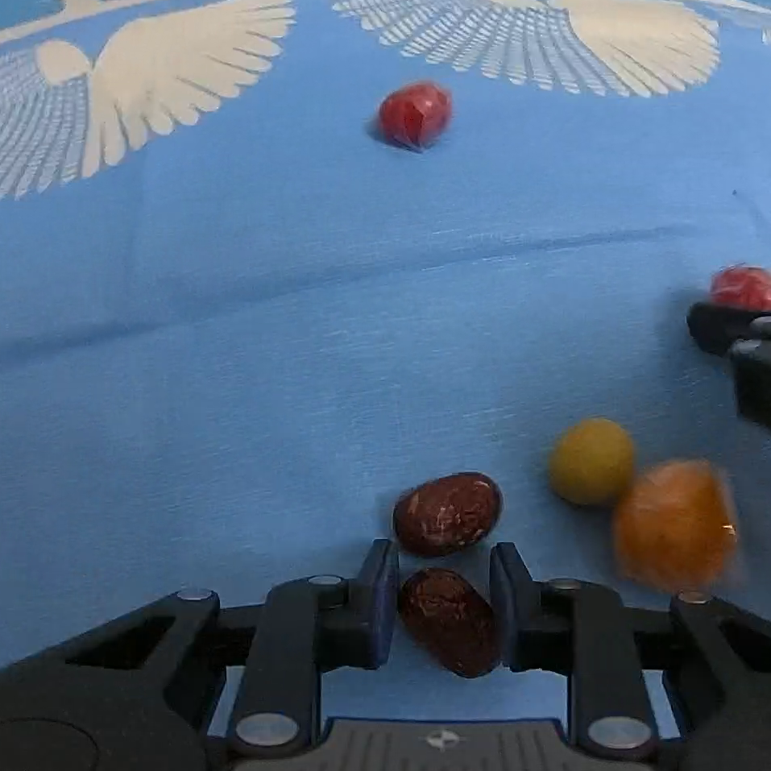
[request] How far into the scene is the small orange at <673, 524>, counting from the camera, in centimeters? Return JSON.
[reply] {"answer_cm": 15.3}
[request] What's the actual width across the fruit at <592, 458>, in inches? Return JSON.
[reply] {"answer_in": 1.0}
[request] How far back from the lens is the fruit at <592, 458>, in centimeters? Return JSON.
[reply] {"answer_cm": 17.3}
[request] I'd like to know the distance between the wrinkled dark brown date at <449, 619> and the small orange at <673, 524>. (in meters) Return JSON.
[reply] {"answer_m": 0.066}
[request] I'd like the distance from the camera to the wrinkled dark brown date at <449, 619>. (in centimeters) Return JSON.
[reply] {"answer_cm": 13.5}
